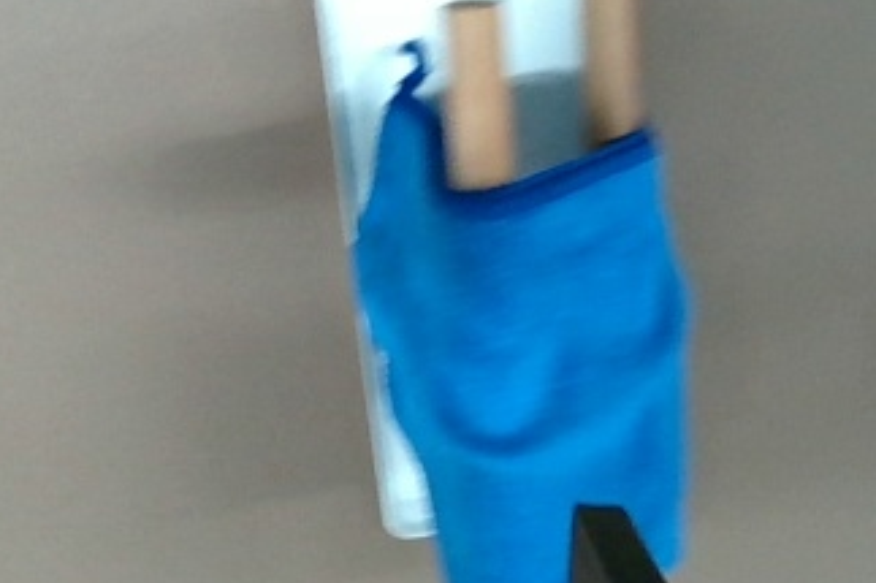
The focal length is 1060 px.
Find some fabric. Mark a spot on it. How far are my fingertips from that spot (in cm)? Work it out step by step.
Where the fingertips would meet: at (259, 569), depth ≈ 16.4 cm
Fabric: at (524, 302), depth ≈ 28.0 cm
Forward = object depth − fingertip depth = 28.0 − 16.4 = 11.6 cm
Right of the fingertips ≈ 6.3 cm
Down from the fingertips ≈ -2.7 cm
Total distance = √(forward² + right² + down²) = √(11.6² + 6.3² + (-2.7)²) = 13.5 cm
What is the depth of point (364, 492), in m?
0.446
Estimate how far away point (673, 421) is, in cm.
32.2
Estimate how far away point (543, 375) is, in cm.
28.7
